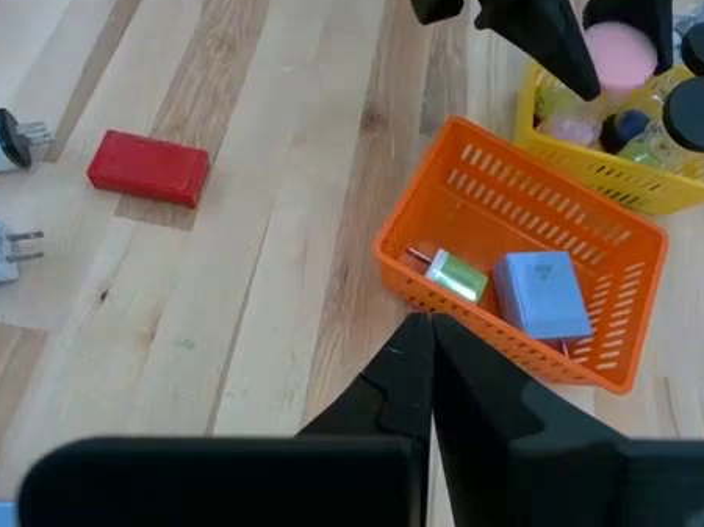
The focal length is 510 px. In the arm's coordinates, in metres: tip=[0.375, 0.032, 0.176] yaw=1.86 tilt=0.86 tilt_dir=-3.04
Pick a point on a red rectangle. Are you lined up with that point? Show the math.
Red rectangle: at (150, 168)
Spot straight below the gripper: (329, 441)
Offset right in the image ≈ -0.116 m
Offset up in the image ≈ 0.149 m
Image right, in the arm's axes = (cos(yaw), sin(yaw)) = (cos(1.86), sin(1.86)) = (-0.285, 0.958)
Image up, in the arm's axes = (-sin(yaw), cos(yaw)) = (-0.958, -0.285)
Move = offset right * image right + offset up * image up = -0.116 * (-0.285, 0.958) + 0.149 * (-0.958, -0.285) = (-0.110, -0.154) m
Goal = tip + move = (0.375, 0.032) + (-0.110, -0.154) = (0.265, -0.122) m
Distance to move = sqrt((-0.110)^2 + (-0.154)^2) = 0.189 m
Lined up (within 0.02 m)? 0.189 >= 0.02, so no
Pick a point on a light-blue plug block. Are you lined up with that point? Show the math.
Light-blue plug block: at (543, 310)
Spot straight below the gripper: (329, 441)
Offset right in the image ≈ 0.119 m
Offset up in the image ≈ 0.072 m
Image right, in the arm's axes = (cos(yaw), sin(yaw)) = (cos(1.86), sin(1.86)) = (-0.285, 0.958)
Image up, in the arm's axes = (-sin(yaw), cos(yaw)) = (-0.958, -0.285)
Move = offset right * image right + offset up * image up = 0.119 * (-0.285, 0.958) + 0.072 * (-0.958, -0.285) = (-0.103, 0.093) m
Goal = tip + move = (0.375, 0.032) + (-0.103, 0.093) = (0.272, 0.125) m
Distance to move = sqrt((-0.103)^2 + 0.093^2) = 0.139 m
Lined up (within 0.02 m)? 0.139 >= 0.02, so no
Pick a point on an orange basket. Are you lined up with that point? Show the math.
Orange basket: at (487, 205)
Spot straight below the gripper: (329, 441)
Offset right in the image ≈ 0.100 m
Offset up in the image ≈ 0.155 m
Image right, in the arm's axes = (cos(yaw), sin(yaw)) = (cos(1.86), sin(1.86)) = (-0.285, 0.958)
Image up, in the arm's axes = (-sin(yaw), cos(yaw)) = (-0.958, -0.285)
Move = offset right * image right + offset up * image up = 0.100 * (-0.285, 0.958) + 0.155 * (-0.958, -0.285) = (-0.177, 0.052) m
Goal = tip + move = (0.375, 0.032) + (-0.177, 0.052) = (0.198, 0.084) m
Distance to move = sqrt((-0.177)^2 + 0.052^2) = 0.184 m
Lined up (within 0.02 m)? 0.184 >= 0.02, so no
